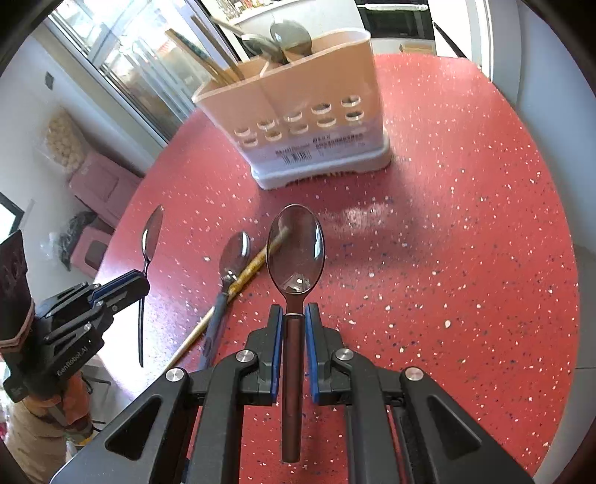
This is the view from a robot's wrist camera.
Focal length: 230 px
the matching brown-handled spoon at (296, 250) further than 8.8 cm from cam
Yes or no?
yes
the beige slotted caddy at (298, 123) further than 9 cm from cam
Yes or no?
yes
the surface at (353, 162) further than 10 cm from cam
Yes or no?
yes
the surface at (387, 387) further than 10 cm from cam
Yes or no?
no
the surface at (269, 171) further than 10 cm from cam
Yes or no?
yes
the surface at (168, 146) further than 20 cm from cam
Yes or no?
yes
